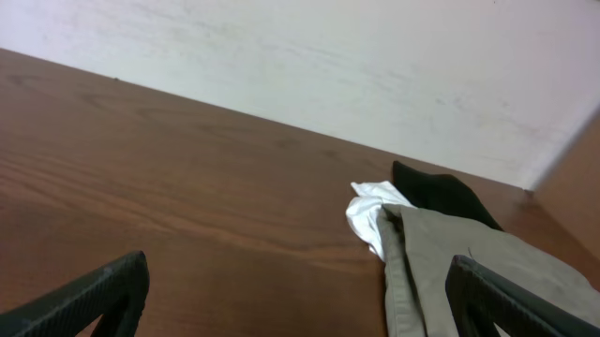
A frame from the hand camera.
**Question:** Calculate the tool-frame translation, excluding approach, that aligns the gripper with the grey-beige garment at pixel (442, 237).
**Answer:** 0.157 m right / 0.135 m down

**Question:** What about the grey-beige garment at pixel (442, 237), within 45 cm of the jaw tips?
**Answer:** Yes

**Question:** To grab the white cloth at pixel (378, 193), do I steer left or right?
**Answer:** Right

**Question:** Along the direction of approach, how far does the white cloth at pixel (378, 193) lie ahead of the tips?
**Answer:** 0.337 m

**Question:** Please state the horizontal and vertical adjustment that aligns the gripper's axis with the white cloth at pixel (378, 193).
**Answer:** 0.122 m right / 0.159 m down

